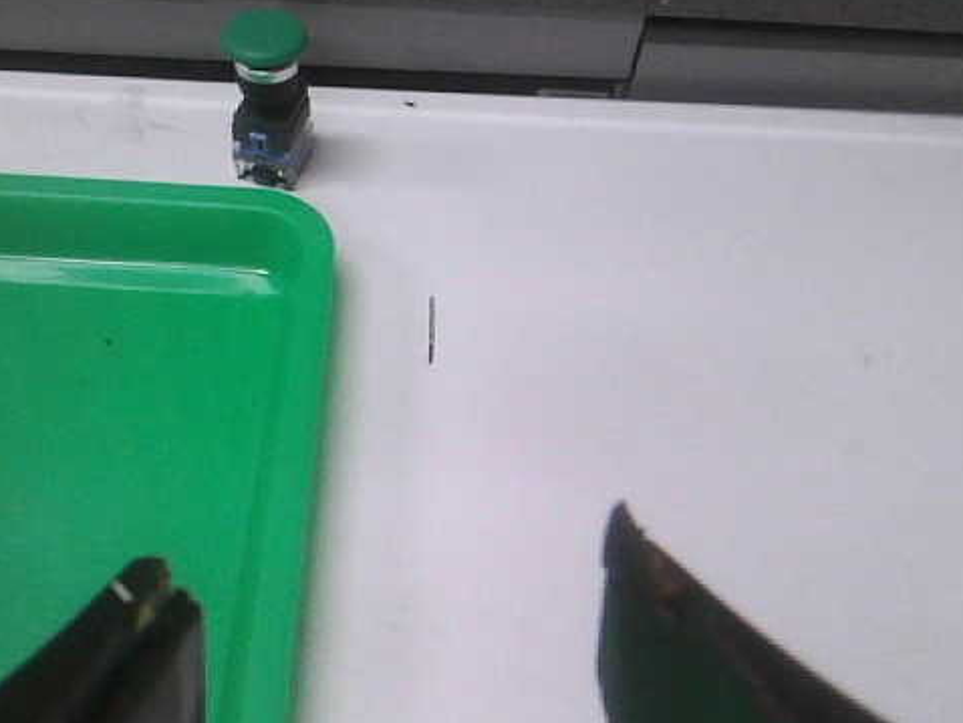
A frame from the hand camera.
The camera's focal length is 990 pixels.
Input: Measure how far the green cap at (262, 37) is from the gripper's fingertips. Give it in centimetres.
Output: approximately 36.6 cm
